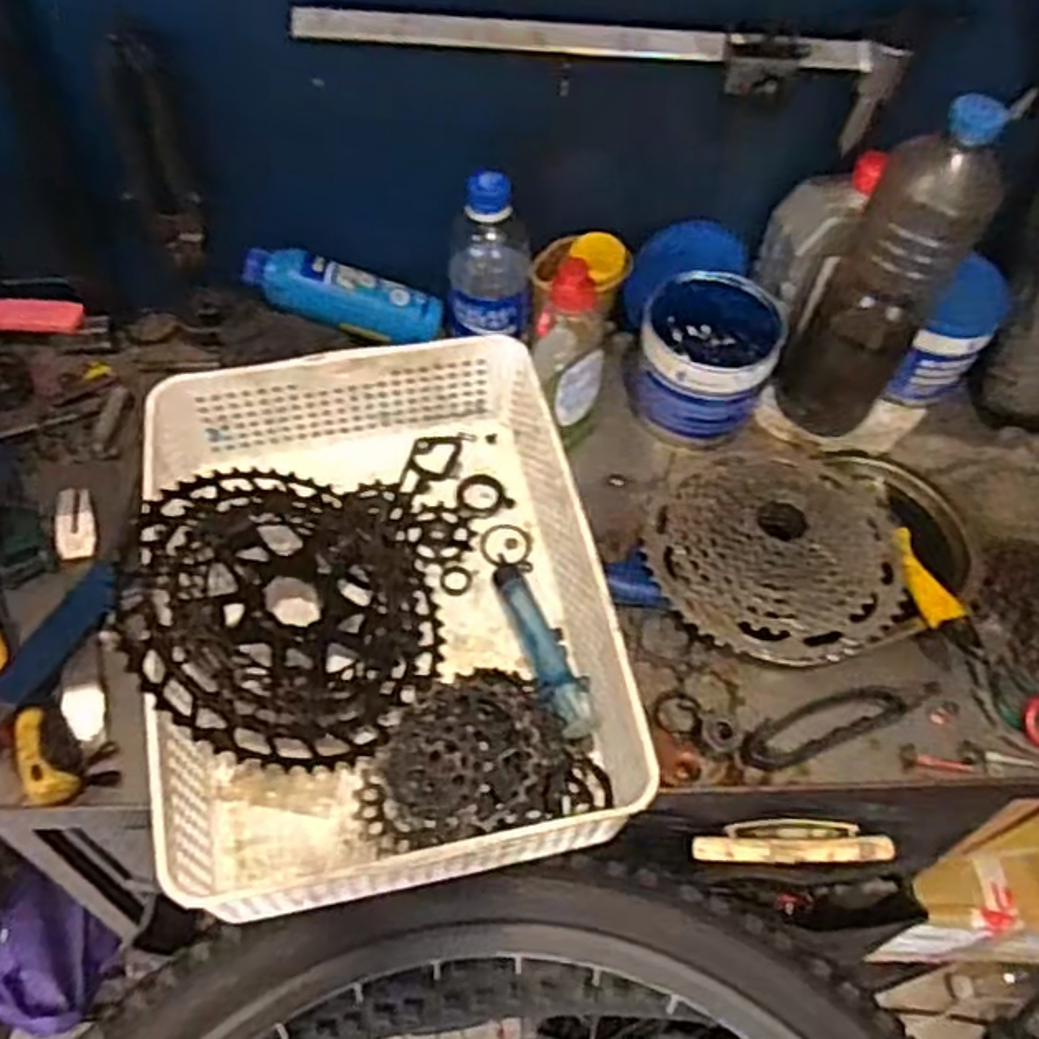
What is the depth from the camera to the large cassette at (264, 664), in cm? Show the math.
Edges: (109, 624), (440, 624)
Real size parallel to the image plane ≈ 19.6 cm
Size in pixels = 440 - 109 = 331 px
Focal length ≈ 950 px
Depth = focal length * real size / size in pixels = 950 * 19.6 / 331 = 56.3 cm
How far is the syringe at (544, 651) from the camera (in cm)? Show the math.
Edges: (498, 566), (588, 736)
Real size parallel to the image plane ≈ 12.0 cm
Size in pixels = sqrt((588 - 498)^2 + (736 - 566)^2) = 192 px
Depth = focal length * real size / size in pixels = 950 * 12.0 / 192 = 59.4 cm
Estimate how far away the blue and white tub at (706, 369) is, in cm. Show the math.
Edges: (706, 272), (706, 444)
Real size parallel to the image plane ≈ 13.4 cm
Size in pixels = 444 - 272 = 172 px
Depth = focal length * real size / size in pixels = 950 * 13.4 / 172 = 74.0 cm
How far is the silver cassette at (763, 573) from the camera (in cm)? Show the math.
Edges: (646, 560), (899, 561)
Real size parallel to the image plane ≈ 17.5 cm
Size in pixels = sqrt((899 - 646)^2 + (561 - 560)^2) = 253 px
Depth = focal length * real size / size in pixels = 950 * 17.5 / 253 = 65.7 cm
